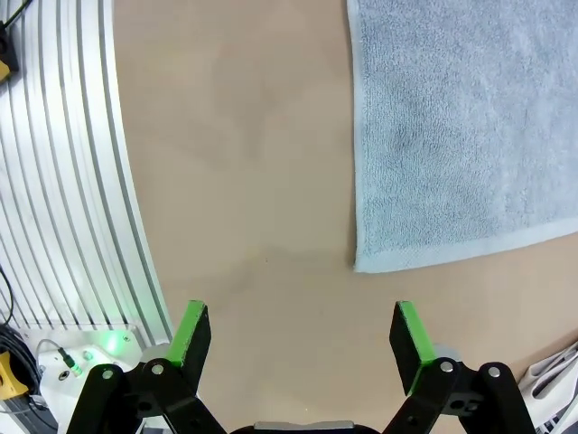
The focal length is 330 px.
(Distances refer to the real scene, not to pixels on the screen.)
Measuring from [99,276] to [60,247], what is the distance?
69 mm

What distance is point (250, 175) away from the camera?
20.6 cm

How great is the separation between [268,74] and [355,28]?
63mm

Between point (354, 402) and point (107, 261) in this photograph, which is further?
point (107, 261)

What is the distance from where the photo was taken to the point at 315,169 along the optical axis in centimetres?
20.7

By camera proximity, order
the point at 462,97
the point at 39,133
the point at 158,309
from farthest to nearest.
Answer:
the point at 158,309, the point at 39,133, the point at 462,97

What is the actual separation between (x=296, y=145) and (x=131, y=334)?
36.3 cm

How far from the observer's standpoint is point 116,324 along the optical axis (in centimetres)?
40.6

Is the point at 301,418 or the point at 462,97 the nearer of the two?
the point at 462,97

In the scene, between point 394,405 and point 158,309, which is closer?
point 394,405

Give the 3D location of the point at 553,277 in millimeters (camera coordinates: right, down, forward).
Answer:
(283, 56, 268)

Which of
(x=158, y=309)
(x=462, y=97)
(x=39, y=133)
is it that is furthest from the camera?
(x=158, y=309)

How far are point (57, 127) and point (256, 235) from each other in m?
0.290

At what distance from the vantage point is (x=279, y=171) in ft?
0.673

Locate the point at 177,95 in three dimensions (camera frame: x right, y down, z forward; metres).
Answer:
(-0.070, -0.080, 0.183)

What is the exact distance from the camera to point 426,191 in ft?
0.722

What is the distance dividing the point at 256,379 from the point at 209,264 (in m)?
0.125

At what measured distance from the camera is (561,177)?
0.225 metres

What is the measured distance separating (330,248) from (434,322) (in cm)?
13.1

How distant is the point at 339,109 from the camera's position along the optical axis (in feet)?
0.639

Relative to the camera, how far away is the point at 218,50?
176mm

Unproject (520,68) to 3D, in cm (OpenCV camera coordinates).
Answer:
(17.9, -12.2, 18.8)

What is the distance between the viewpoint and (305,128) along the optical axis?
0.647ft
